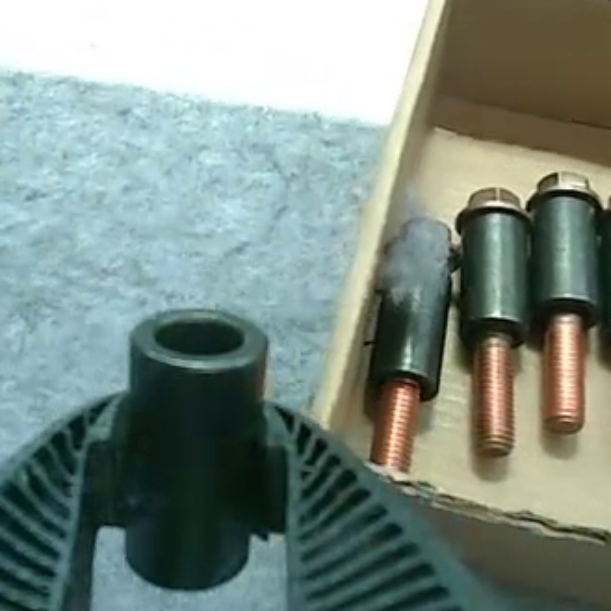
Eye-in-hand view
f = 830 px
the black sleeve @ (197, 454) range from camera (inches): 4
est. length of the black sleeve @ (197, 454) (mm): 39
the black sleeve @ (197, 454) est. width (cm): 2
